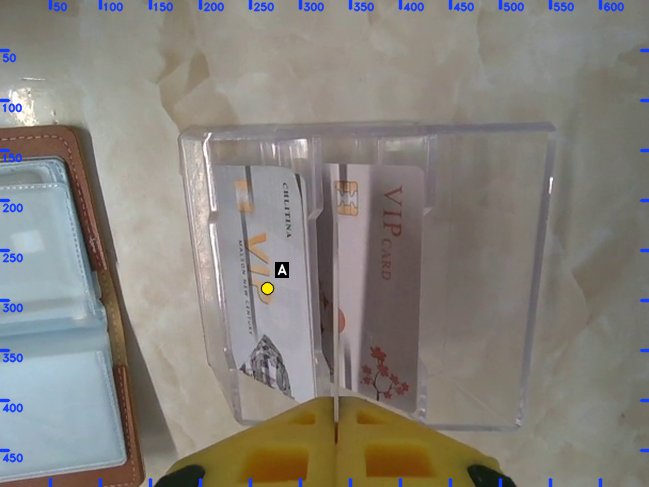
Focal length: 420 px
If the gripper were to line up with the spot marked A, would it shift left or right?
Measured against the claw, the spot marked A lies left.
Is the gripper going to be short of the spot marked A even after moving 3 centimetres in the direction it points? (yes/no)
Yes
